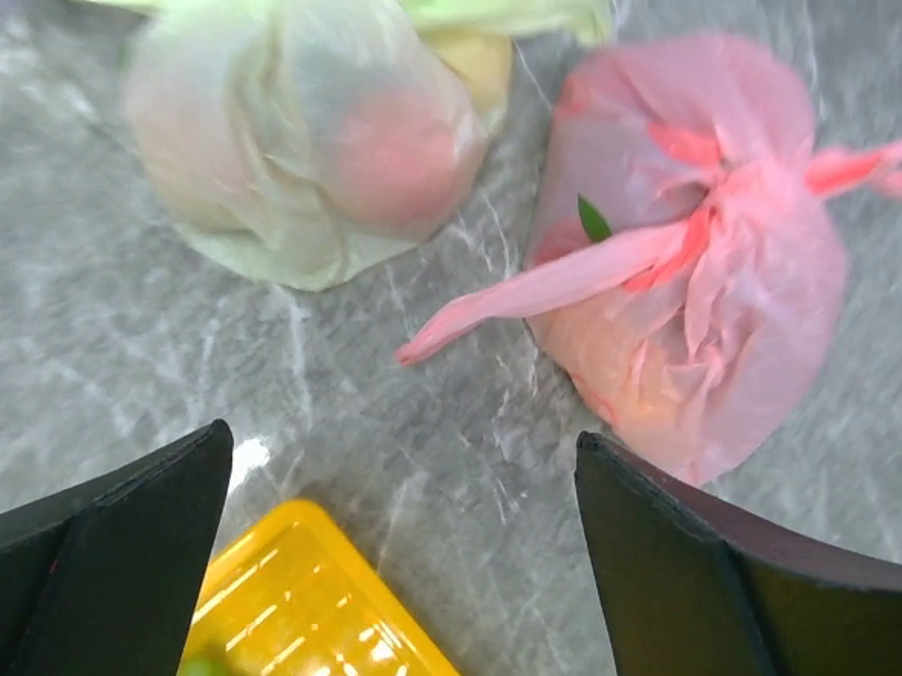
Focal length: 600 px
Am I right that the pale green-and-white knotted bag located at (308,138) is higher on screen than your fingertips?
Yes.

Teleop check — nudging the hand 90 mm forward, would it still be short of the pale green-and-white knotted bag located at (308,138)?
Yes.

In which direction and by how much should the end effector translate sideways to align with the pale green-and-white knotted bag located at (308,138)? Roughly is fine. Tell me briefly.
Around 58 mm left.

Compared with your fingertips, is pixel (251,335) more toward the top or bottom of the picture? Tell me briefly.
Pixel (251,335) is nearer the top of the picture than the fingertips.

